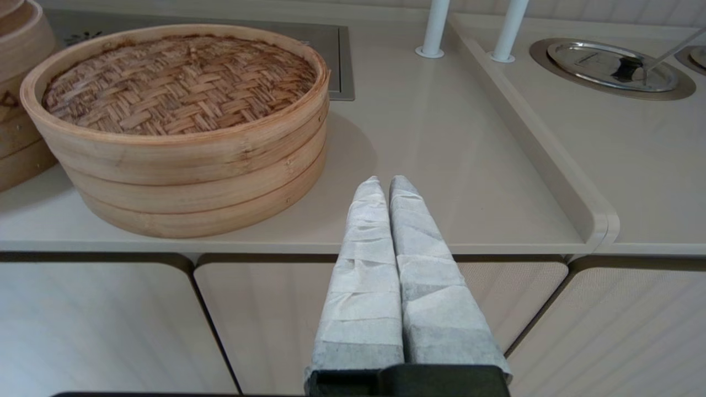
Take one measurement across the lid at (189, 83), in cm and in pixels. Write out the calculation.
Actual size ≈ 24.5 cm
Opposite edges: (44, 94), (315, 75)
Size in the image = √((315 - 44)² + (94 - 75)²) = 272 px
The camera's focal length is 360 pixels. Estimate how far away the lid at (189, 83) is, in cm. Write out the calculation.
Distance = focal length · actual size / size in the image = 360 · 24.5 / 272 = 32.4 cm
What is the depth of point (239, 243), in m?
0.316
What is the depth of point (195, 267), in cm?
33.1
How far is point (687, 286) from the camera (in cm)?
38.7
